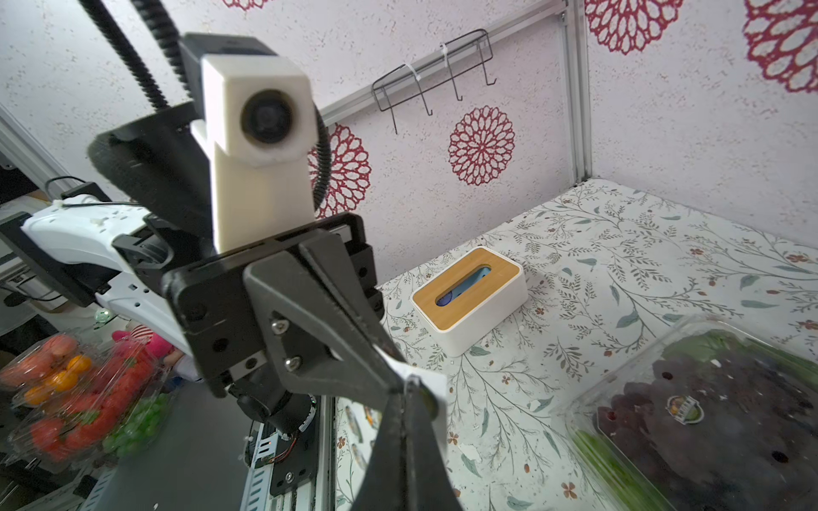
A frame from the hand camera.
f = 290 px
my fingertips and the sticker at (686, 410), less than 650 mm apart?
yep

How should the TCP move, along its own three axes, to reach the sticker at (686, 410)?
233 mm right / 131 mm down / 97 mm forward

